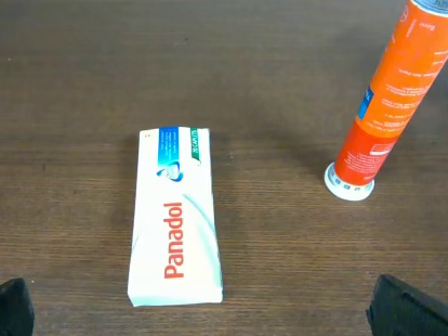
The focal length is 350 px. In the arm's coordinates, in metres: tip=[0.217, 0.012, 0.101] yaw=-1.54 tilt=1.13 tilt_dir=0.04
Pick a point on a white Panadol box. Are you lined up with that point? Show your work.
White Panadol box: at (174, 218)
Going straight down, the gripper lands: below the image
Gap right in the image ≈ -0.019 m
Gap up in the image ≈ 0.078 m
Image right, in the arm's axes = (cos(yaw), sin(yaw)) = (cos(-1.54), sin(-1.54)) = (0.031, -1.000)
Image up, in the arm's axes = (-sin(yaw), cos(yaw)) = (1.000, 0.031)
Move = gap right × image right + gap up × image up = -0.019 × (0.031, -1.000) + 0.078 × (1.000, 0.031) = (0.077, 0.021) m
Goal = tip + move = (0.217, 0.012) + (0.077, 0.021) = (0.294, 0.033) m
Length of the move = √(0.077² + 0.021²) = 0.080 m
Lined up (within 0.02 m)? 0.080 ≥ 0.02, so no
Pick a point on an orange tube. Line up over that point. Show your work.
Orange tube: at (393, 85)
Going straight down, the gripper lands: below the image
Gap right in the image ≈ 0.096 m
Gap up in the image ≈ 0.113 m
Image right, in the arm's axes = (cos(yaw), sin(yaw)) = (cos(-1.54), sin(-1.54)) = (0.031, -1.000)
Image up, in the arm's axes = (-sin(yaw), cos(yaw)) = (1.000, 0.031)
Move = gap right × image right + gap up × image up = 0.096 × (0.031, -1.000) + 0.113 × (1.000, 0.031) = (0.116, -0.092) m
Goal = tip + move = (0.217, 0.012) + (0.116, -0.092) = (0.333, -0.080) m
Length of the move = √(0.116² + (-0.092)²) = 0.148 m
Lined up before moving (within 0.02 m)? 0.148 ≥ 0.02, so no
